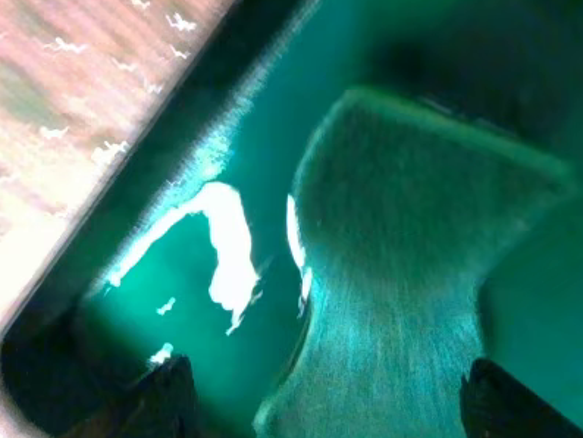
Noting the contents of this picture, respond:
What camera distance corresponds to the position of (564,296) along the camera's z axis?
0.152 metres

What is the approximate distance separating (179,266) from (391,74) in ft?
0.317

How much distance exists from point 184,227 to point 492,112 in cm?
10.7

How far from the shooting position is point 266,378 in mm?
180

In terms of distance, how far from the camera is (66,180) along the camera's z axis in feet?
0.566

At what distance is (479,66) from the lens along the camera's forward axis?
0.137 m

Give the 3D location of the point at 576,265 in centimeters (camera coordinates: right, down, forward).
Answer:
(9.3, 1.5, 14.9)

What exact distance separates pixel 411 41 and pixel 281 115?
45mm

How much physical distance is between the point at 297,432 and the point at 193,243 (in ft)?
0.236

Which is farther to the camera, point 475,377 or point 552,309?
point 552,309

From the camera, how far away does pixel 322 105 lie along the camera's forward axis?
14.8 cm

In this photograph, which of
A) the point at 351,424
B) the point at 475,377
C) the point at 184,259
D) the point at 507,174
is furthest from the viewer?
the point at 184,259

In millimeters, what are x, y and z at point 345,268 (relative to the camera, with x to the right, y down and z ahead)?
(16, 14, 139)

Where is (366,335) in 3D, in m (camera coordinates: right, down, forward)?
(0.023, 0.035, 0.143)

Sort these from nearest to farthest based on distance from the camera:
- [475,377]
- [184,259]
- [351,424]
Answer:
[475,377]
[351,424]
[184,259]

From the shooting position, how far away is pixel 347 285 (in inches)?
5.53

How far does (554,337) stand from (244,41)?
14.1 centimetres

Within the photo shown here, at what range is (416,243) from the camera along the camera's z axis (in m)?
0.133

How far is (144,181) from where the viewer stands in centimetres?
16.5

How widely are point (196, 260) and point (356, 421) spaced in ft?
0.248

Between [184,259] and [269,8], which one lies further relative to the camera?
[184,259]

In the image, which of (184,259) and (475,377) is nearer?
(475,377)

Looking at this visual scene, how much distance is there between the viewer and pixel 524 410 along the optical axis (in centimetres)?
6.8
